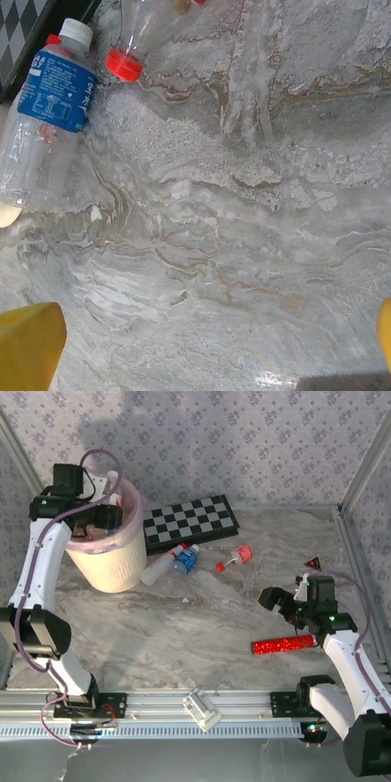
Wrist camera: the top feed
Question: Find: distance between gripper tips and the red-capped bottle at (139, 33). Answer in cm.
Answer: It measures 26.9 cm.

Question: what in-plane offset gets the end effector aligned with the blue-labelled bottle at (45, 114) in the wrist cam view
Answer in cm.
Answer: Just 17.8 cm left and 0.9 cm up.

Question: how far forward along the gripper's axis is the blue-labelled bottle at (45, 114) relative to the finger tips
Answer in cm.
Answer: Approximately 26.2 cm.

